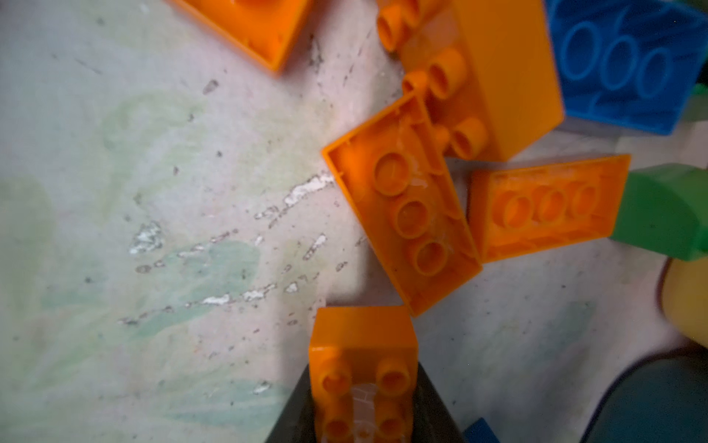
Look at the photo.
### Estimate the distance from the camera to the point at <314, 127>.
roughly 7.8 centimetres

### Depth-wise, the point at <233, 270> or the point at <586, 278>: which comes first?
the point at <233, 270>

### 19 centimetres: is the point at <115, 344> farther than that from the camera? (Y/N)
N

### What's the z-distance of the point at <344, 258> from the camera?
roughly 9.3 centimetres

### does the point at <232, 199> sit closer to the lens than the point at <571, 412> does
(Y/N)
Y

